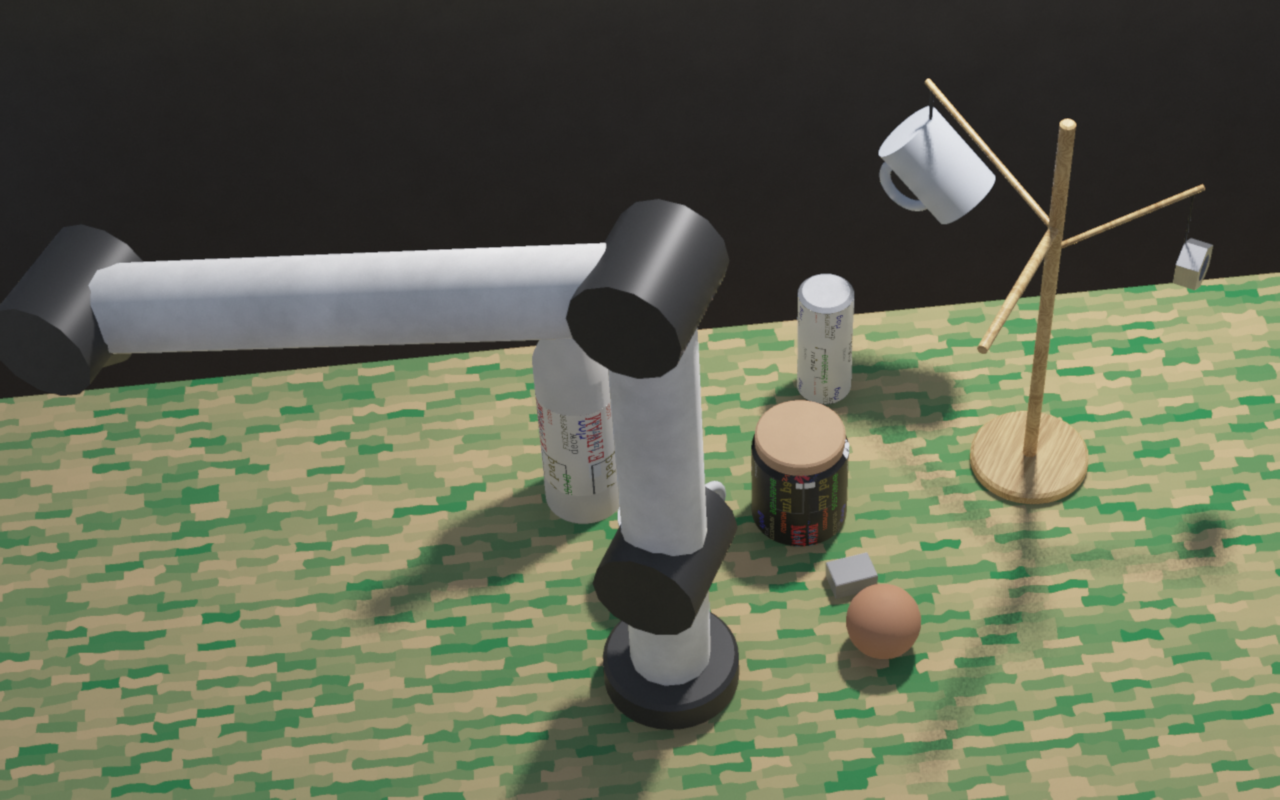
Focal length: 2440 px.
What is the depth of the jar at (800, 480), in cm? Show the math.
Real size ≈ 13.6 cm
Endpoints: (800, 401), (800, 546)
Size in pixels = 546 - 401 = 145 px
Depth = focal length × real size / size in pixels = 2440 × 13.6 / 145 = 228.9 cm
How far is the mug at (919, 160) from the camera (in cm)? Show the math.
Real size ≈ 10.1 cm
Endpoints: (893, 131), (965, 212)
Size in pixels = √((965 - 893)² + (212 - 131)²) = 108 px
Depth = focal length × real size / size in pixels = 2440 × 10.1 / 108 = 228.2 cm
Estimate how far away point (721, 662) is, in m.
2.145
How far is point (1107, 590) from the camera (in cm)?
222.7
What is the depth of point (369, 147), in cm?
270.4
